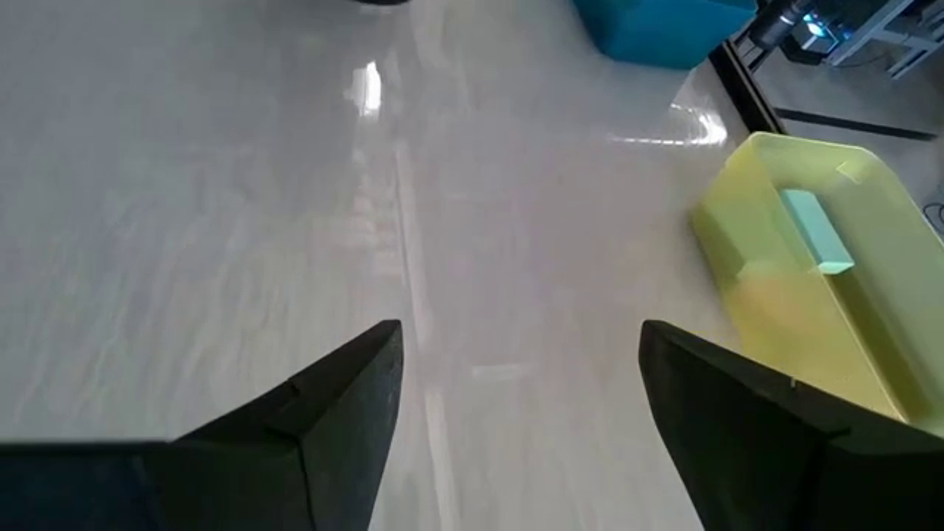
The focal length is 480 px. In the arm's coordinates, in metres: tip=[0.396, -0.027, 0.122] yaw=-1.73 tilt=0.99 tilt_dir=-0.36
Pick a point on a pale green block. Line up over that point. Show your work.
Pale green block: pixel (823, 242)
Going straight down, the gripper lands at: (410, 460)
Gap right in the picture ~ 0.255 m
Gap up in the picture ~ 0.140 m
Picture right, in the arm's axes = (cos(yaw), sin(yaw)) = (cos(-1.73), sin(-1.73)) = (-0.159, -0.987)
Picture up, in the arm's axes = (-sin(yaw), cos(yaw)) = (0.987, -0.159)
Move = gap right * picture right + gap up * picture up = 0.255 * (-0.159, -0.987) + 0.140 * (0.987, -0.159) = (0.098, -0.274) m
Goal = tip + move = (0.396, -0.027) + (0.098, -0.274) = (0.494, -0.301) m
Length of the move = sqrt(0.098**2 + (-0.274)**2) = 0.291 m
Lined up already (within 0.02 m)? 0.291 >= 0.02, so no
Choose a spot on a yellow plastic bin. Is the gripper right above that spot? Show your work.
Yellow plastic bin: pixel (844, 329)
Going straight down, the gripper lands at: (410, 460)
Gap right in the picture ~ 0.201 m
Gap up in the picture ~ 0.060 m
Picture right, in the arm's axes = (cos(yaw), sin(yaw)) = (cos(-1.73), sin(-1.73)) = (-0.159, -0.987)
Picture up, in the arm's axes = (-sin(yaw), cos(yaw)) = (0.987, -0.159)
Move = gap right * picture right + gap up * picture up = 0.201 * (-0.159, -0.987) + 0.060 * (0.987, -0.159) = (0.027, -0.208) m
Goal = tip + move = (0.396, -0.027) + (0.027, -0.208) = (0.423, -0.235) m
Length of the move = sqrt(0.027**2 + (-0.208)**2) = 0.210 m
Lined up (within 0.02 m)? 0.210 >= 0.02, so no
